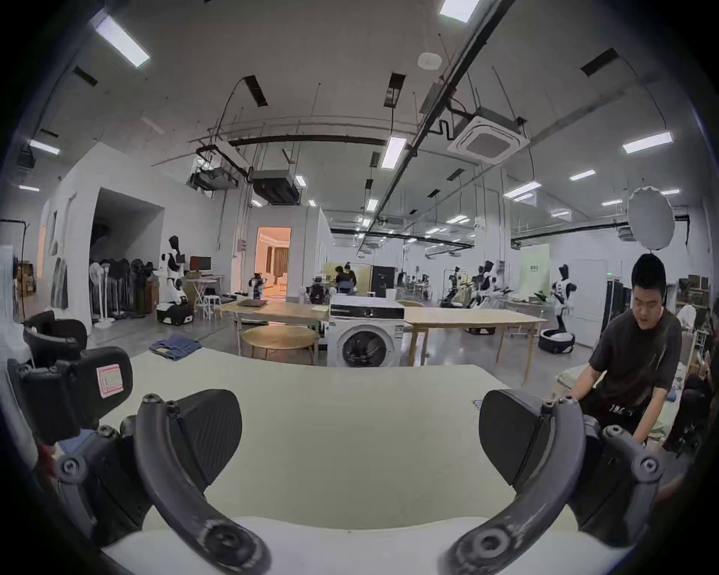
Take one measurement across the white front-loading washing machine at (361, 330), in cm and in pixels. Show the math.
Actual size ≈ 59.4 cm
Endpoints: (326, 330), (403, 332)
Apparent size = sqrt((403 - 326)^2 + (332 - 330)^2) = 77 px
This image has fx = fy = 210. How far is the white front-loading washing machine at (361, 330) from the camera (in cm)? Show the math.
Depth = focal length * actual size / apparent size = 210 * 59.4 / 77 = 162.0 cm
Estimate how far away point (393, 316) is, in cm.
161.0
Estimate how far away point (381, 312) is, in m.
1.60
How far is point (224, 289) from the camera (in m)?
5.37
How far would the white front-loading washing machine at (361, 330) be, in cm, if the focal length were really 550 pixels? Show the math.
Depth = focal length * actual size / apparent size = 550 * 59.4 / 77 = 424.3 cm
